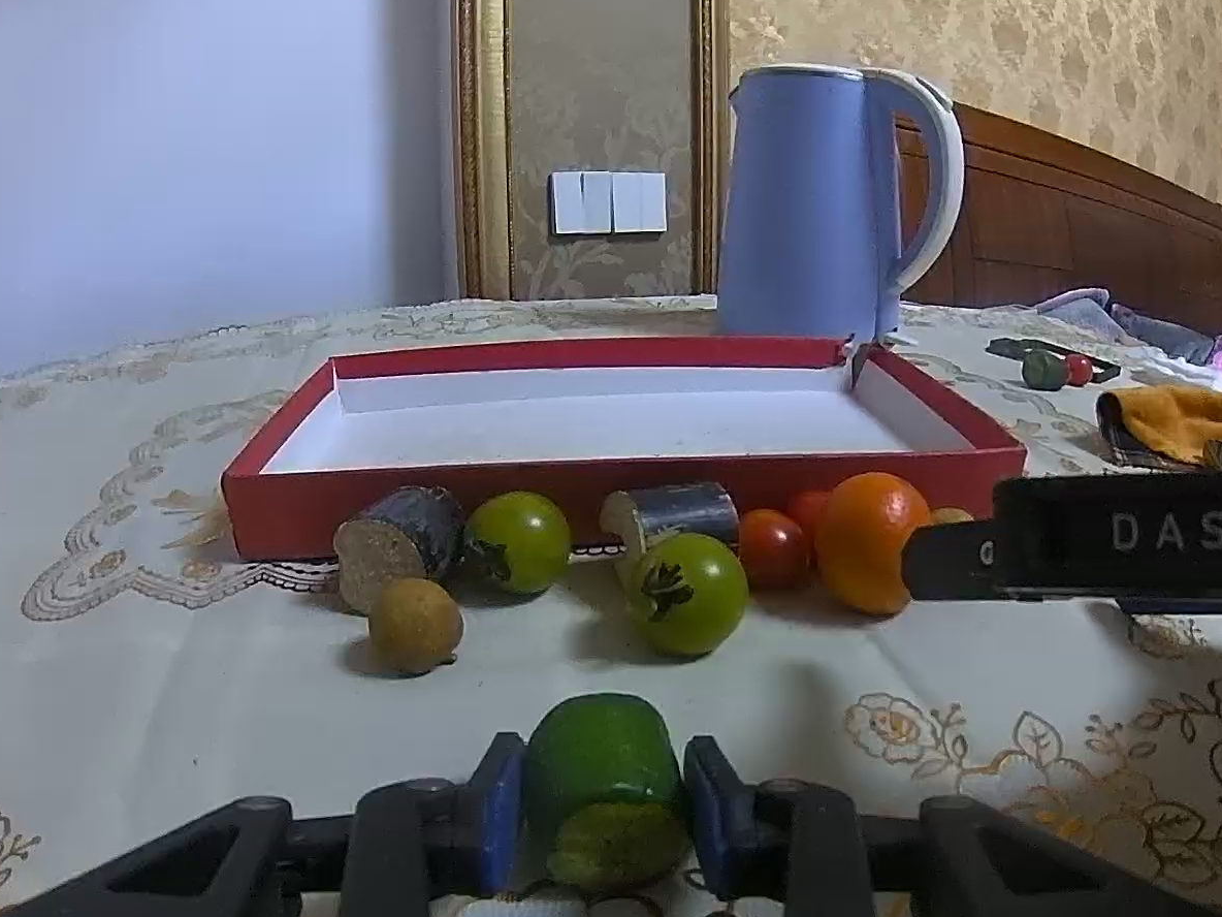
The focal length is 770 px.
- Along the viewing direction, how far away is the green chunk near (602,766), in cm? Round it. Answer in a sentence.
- The camera is separated from the green chunk near (602,766) by 13 centimetres.
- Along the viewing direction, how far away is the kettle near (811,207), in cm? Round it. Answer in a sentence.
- The camera is separated from the kettle near (811,207) by 50 centimetres.
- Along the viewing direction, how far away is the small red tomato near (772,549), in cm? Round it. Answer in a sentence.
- The camera is separated from the small red tomato near (772,549) by 24 centimetres.
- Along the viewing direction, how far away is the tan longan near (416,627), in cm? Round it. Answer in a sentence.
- The camera is separated from the tan longan near (416,627) by 20 centimetres.
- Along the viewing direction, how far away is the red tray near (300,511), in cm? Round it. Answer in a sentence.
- The camera is separated from the red tray near (300,511) by 26 centimetres.
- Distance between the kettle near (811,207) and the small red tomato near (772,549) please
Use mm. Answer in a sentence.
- In the real scene, the kettle near (811,207) and the small red tomato near (772,549) are separated by 377 millimetres, point to point.
